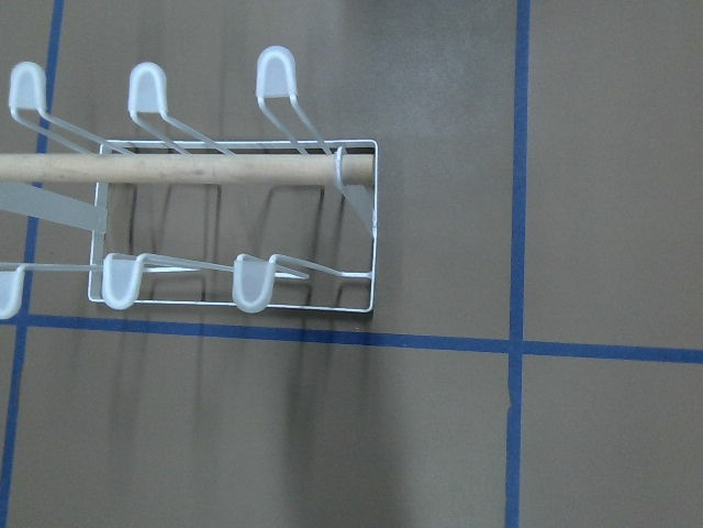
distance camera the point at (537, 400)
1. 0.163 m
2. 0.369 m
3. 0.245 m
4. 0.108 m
2.
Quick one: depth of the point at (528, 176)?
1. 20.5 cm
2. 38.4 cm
2.
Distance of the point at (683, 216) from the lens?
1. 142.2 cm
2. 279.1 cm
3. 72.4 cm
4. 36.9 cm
4.
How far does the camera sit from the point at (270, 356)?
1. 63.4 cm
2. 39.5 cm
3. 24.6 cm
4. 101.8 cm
2.
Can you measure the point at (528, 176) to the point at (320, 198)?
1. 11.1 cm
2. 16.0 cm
2.
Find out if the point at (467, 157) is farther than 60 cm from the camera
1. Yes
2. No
2.
